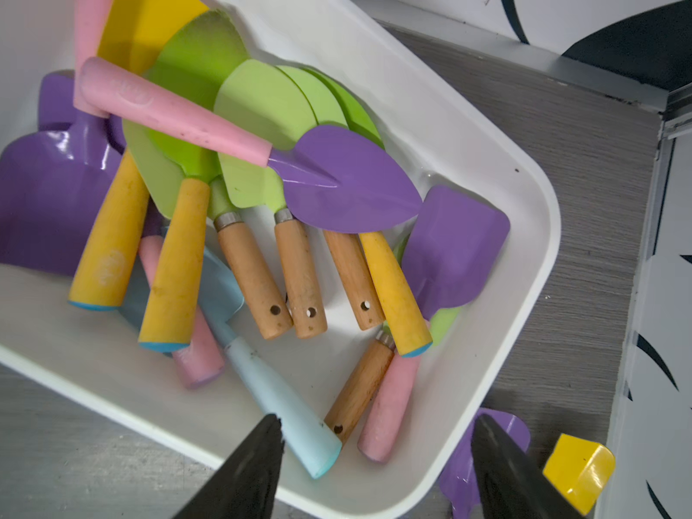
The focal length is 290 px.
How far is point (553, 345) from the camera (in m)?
0.280
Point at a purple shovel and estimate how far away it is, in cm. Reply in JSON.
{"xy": [456, 480], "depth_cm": 25.3}
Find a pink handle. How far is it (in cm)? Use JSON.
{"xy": [113, 89], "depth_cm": 16.3}
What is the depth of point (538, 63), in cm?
28.3
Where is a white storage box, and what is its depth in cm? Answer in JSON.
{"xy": [73, 348], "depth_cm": 16.7}
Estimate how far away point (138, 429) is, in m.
0.159
